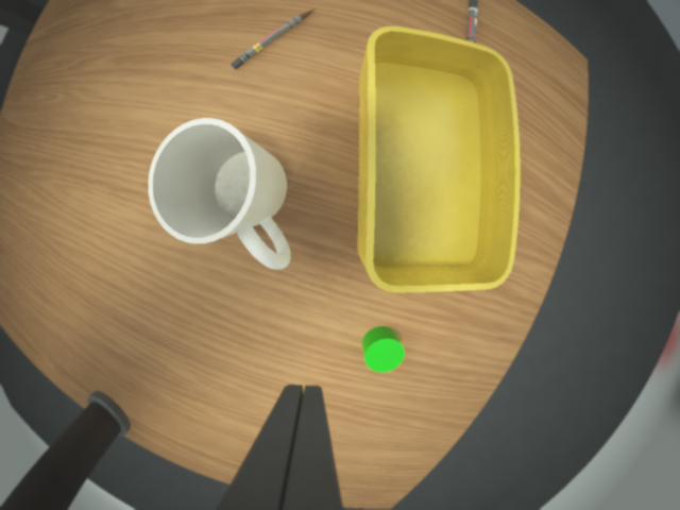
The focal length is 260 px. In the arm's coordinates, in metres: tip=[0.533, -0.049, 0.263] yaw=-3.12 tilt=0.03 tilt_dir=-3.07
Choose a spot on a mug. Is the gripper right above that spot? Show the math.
Mug: at (217, 188)
Where the gripper would land: (321, 264)
Offset right in the image: about -0.093 m
Offset up in the image: about 0.069 m
Image right, in the arm's axes = (cos(yaw), sin(yaw)) = (cos(-3.12), sin(-3.12)) = (-1.000, -0.022)
Image up, in the arm's axes = (-sin(yaw), cos(yaw)) = (0.022, -1.000)
Move = offset right * image right + offset up * image up = -0.093 * (-1.000, -0.022) + 0.069 * (0.022, -1.000) = (0.095, -0.067) m
New position = tip + move = (0.533, -0.049) + (0.095, -0.067) = (0.628, -0.116) m
Distance to move = sqrt(0.095^2 + (-0.067)^2) = 0.116 m
Lined up (within 0.02 m)? 0.116 >= 0.02, so no
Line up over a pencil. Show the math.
Pencil: at (269, 39)
Where the gripper would land: (321, 264)
Offset right in the image: about -0.049 m
Offset up in the image: about 0.212 m
Image right, in the arm's axes = (cos(yaw), sin(yaw)) = (cos(-3.12), sin(-3.12)) = (-1.000, -0.022)
Image up, in the arm's axes = (-sin(yaw), cos(yaw)) = (0.022, -1.000)
Move = offset right * image right + offset up * image up = -0.049 * (-1.000, -0.022) + 0.212 * (0.022, -1.000) = (0.054, -0.211) m
New position = tip + move = (0.533, -0.049) + (0.054, -0.211) = (0.587, -0.260) m
Distance to move = sqrt(0.054^2 + (-0.211)^2) = 0.218 m
Already lined up (within 0.02 m)? 0.218 >= 0.02, so no
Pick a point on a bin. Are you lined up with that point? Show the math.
Bin: at (437, 163)
Where the gripper would land: (321, 264)
Offset right in the image: about 0.103 m
Offset up in the image: about 0.092 m
Image right, in the arm's axes = (cos(yaw), sin(yaw)) = (cos(-3.12), sin(-3.12)) = (-1.000, -0.022)
Image up, in the arm's axes = (-sin(yaw), cos(yaw)) = (0.022, -1.000)
Move = offset right * image right + offset up * image up = 0.103 * (-1.000, -0.022) + 0.092 * (0.022, -1.000) = (-0.101, -0.094) m
New position = tip + move = (0.533, -0.049) + (-0.101, -0.094) = (0.432, -0.143) m
Distance to move = sqrt((-0.101)^2 + (-0.094)^2) = 0.138 m
Lined up (within 0.02 m)? 0.138 >= 0.02, so no
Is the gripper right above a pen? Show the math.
Pen: at (472, 21)
Where the gripper would land: (321, 264)
Offset right in the image: about 0.155 m
Offset up in the image: about 0.260 m
Image right, in the arm's axes = (cos(yaw), sin(yaw)) = (cos(-3.12), sin(-3.12)) = (-1.000, -0.022)
Image up, in the arm's axes = (-sin(yaw), cos(yaw)) = (0.022, -1.000)
Move = offset right * image right + offset up * image up = 0.155 * (-1.000, -0.022) + 0.260 * (0.022, -1.000) = (-0.149, -0.263) m
New position = tip + move = (0.533, -0.049) + (-0.149, -0.263) = (0.384, -0.312) m
Distance to move = sqrt((-0.149)^2 + (-0.263)^2) = 0.302 m
Lined up (within 0.02 m)? 0.302 >= 0.02, so no
